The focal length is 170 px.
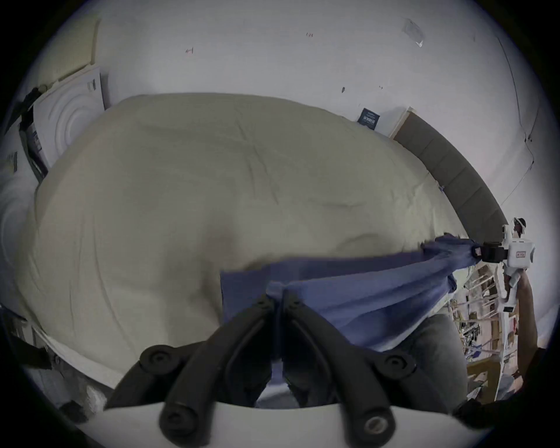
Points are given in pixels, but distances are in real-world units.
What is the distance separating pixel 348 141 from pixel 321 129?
0.122 m

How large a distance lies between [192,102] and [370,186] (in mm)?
771

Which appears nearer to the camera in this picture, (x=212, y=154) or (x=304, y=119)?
(x=212, y=154)

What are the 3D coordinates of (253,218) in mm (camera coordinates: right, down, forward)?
(-43, -9, 260)

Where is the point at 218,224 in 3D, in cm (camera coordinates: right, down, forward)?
(-9.4, 0.0, 23.8)

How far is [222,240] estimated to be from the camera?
0.743 ft

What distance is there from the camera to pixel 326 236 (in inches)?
11.05

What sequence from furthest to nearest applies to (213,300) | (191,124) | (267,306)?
(191,124) → (213,300) → (267,306)

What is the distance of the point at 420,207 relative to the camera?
480mm

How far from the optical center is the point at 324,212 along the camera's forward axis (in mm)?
311

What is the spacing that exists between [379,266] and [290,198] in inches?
8.47

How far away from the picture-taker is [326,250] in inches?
10.45

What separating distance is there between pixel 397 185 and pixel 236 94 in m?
0.907

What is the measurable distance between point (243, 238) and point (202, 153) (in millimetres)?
226

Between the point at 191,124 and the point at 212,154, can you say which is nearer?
the point at 212,154

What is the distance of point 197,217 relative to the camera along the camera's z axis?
0.767ft

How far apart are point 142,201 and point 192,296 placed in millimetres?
186

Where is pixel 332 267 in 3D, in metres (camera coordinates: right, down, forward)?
(0.082, 0.067, 0.248)

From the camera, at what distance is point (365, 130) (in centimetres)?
84.6

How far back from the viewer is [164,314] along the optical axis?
151 millimetres

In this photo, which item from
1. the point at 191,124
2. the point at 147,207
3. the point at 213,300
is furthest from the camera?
the point at 191,124

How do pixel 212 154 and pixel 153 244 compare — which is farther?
pixel 212 154

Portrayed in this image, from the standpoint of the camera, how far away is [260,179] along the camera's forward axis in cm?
31.3
